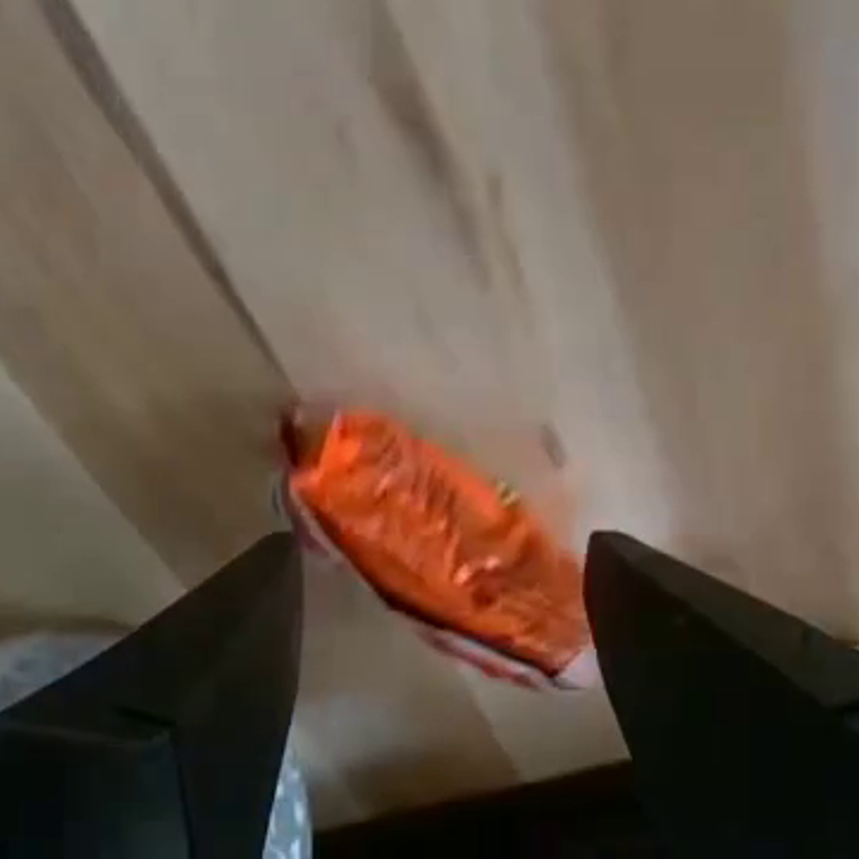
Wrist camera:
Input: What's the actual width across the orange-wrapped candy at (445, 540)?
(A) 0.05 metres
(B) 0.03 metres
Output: B
